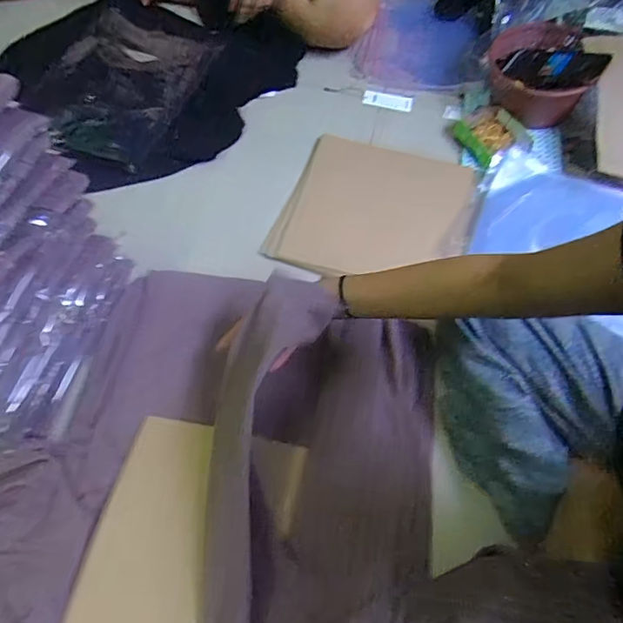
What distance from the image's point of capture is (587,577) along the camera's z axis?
43.2 centimetres

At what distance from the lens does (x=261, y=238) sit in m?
0.855

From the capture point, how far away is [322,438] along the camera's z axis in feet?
1.913

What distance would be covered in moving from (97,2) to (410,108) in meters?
0.608

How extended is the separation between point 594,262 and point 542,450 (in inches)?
9.26

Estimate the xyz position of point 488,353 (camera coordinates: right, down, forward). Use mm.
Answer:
(195, 46, 539)

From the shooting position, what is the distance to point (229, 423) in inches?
22.33

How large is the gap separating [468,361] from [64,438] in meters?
0.467

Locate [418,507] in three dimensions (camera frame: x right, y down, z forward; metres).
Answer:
(0.121, 0.223, 0.557)

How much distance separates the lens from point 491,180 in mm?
763

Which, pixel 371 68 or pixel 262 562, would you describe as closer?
pixel 262 562

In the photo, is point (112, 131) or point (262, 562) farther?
point (112, 131)

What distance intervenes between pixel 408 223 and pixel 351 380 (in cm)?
28.3

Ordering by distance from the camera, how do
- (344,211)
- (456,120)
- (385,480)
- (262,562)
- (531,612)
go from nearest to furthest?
1. (531,612)
2. (262,562)
3. (385,480)
4. (344,211)
5. (456,120)

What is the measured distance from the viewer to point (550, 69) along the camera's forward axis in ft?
2.562

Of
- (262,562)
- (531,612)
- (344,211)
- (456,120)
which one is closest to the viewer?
(531,612)

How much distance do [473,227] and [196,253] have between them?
0.449m

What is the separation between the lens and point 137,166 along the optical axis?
0.789 m

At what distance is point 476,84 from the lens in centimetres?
87.3

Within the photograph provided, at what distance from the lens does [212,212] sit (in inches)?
32.46

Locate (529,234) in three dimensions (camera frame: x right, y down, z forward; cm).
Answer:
(32.9, -11.6, 73.8)

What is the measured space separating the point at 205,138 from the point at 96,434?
502 mm

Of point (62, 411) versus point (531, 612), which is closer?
point (531, 612)
